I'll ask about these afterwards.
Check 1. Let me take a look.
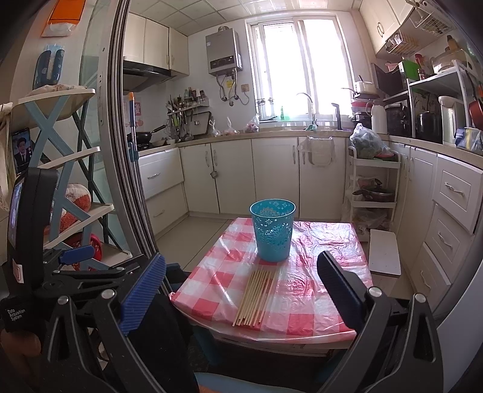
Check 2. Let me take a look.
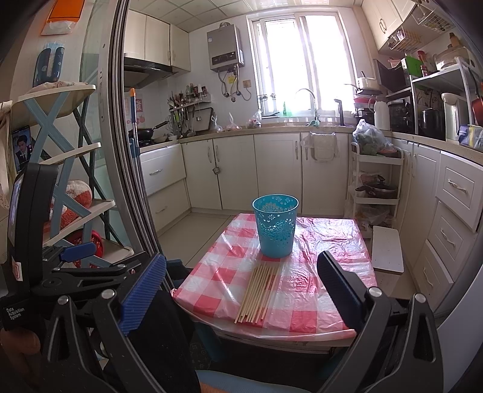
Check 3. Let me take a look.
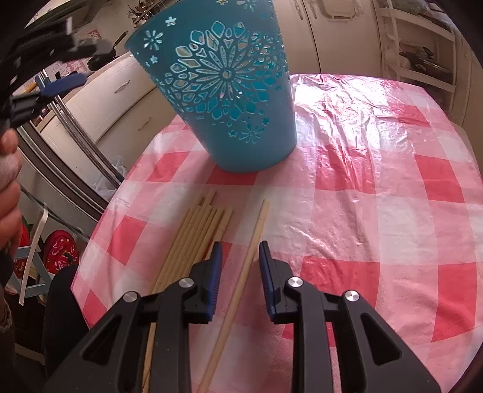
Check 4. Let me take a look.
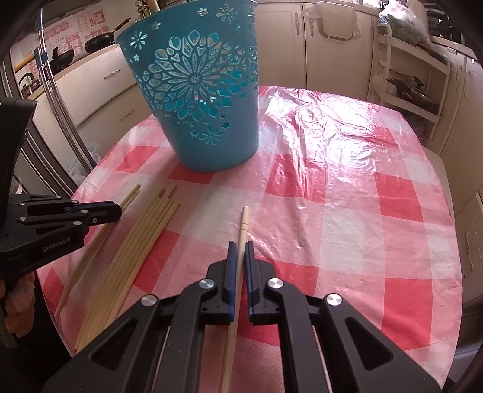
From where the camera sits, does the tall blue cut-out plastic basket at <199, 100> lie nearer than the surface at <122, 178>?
Yep

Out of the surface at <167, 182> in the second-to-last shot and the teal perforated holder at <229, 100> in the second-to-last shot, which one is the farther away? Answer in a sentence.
The surface at <167, 182> in the second-to-last shot is the more distant one.

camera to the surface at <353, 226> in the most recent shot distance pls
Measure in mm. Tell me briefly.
Depth: 126 mm.

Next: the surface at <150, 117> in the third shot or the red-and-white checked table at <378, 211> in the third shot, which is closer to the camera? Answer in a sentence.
The red-and-white checked table at <378, 211> in the third shot is nearer the lens.

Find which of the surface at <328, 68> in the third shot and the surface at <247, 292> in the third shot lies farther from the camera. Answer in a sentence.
It's the surface at <328, 68> in the third shot.

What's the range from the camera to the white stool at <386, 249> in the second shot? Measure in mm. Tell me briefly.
Roughly 653 mm from the viewpoint.

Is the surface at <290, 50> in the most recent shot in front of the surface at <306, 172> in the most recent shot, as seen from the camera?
Nope

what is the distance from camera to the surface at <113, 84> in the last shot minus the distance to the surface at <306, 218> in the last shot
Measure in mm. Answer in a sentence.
The surface at <113, 84> in the last shot sits 644 mm further back.

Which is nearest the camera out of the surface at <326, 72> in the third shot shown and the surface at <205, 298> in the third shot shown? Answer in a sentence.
The surface at <205, 298> in the third shot shown is nearer the lens.

